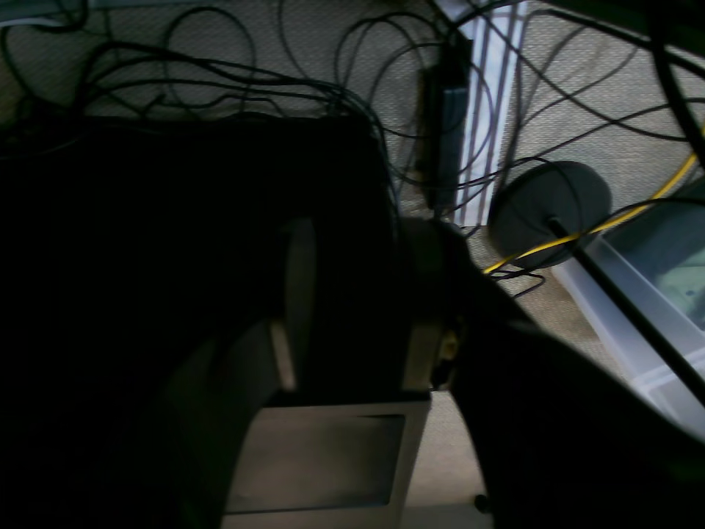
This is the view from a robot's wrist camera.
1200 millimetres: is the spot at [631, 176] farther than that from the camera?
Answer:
No.
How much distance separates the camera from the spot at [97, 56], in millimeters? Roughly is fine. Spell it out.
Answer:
Five hundred forty-three millimetres.
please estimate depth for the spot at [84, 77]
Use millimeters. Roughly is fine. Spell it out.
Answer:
Five hundred sixty millimetres.
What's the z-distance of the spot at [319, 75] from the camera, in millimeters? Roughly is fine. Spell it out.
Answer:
Five hundred sixty-six millimetres.
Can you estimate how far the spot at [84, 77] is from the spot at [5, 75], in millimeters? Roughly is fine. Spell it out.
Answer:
One hundred seven millimetres.
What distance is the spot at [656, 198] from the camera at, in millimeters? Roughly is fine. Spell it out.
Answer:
Seven hundred thirty-three millimetres.
